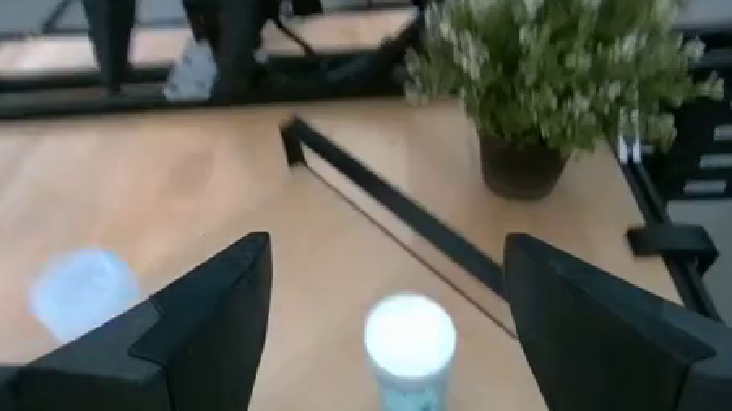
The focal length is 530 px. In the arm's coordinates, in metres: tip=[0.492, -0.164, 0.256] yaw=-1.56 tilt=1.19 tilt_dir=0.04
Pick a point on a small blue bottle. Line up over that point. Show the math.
Small blue bottle: at (408, 363)
Where the gripper would land: (389, 381)
Error right in the picture ≈ 0.006 m
Error up in the picture ≈ 0.004 m
Picture right, in the arm's axes = (cos(yaw), sin(yaw)) = (cos(-1.56), sin(-1.56)) = (0.011, -1.000)
Picture up, in the arm's axes = (-sin(yaw), cos(yaw)) = (1.000, 0.011)
Move = error right × picture right + error up × picture up = 0.006 × (0.011, -1.000) + 0.004 × (1.000, 0.011) = (0.004, -0.006) m
New position = tip + move = (0.492, -0.164) + (0.004, -0.006) = (0.496, -0.170) m
Length of the move = √(0.004² + (-0.006)²) = 0.007 m
Lined up before the move (within 0.02 m)? 0.007 < 0.02, so yes
